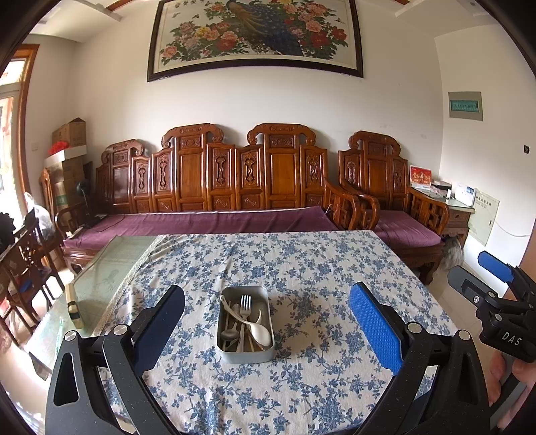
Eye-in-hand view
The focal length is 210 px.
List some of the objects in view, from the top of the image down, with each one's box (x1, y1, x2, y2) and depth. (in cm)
- wooden sofa: [56, 123, 378, 265], 150.0 cm
- wooden sofa: [338, 131, 449, 284], 126.4 cm
- purple seat cushion: [64, 206, 338, 250], 135.5 cm
- purple seat cushion: [374, 210, 441, 249], 115.9 cm
- blue floral tablecloth: [101, 231, 456, 435], 34.3 cm
- gray rectangular container: [216, 285, 275, 364], 55.8 cm
- white spoon: [220, 295, 271, 347], 42.2 cm
- silver fork: [236, 295, 251, 352], 49.6 cm

